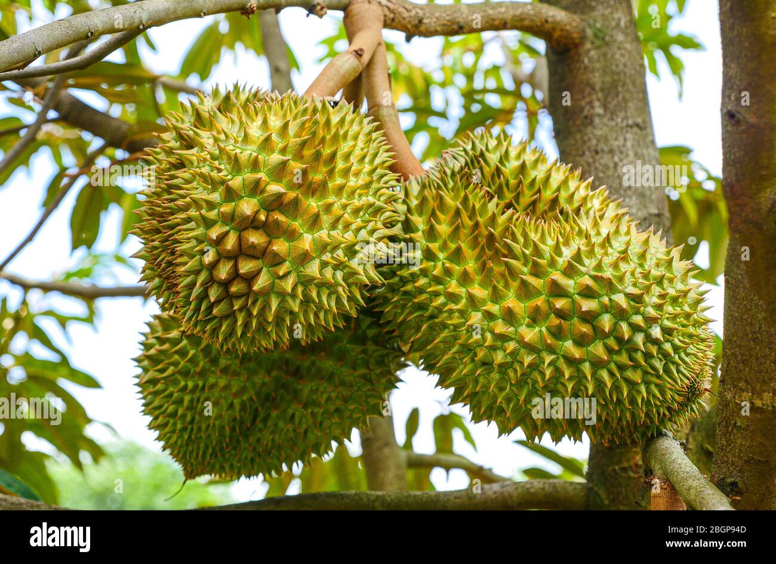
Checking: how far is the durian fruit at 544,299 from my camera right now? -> About 749 mm
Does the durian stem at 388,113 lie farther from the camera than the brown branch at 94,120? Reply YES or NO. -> NO
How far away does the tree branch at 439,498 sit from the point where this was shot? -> About 871 mm
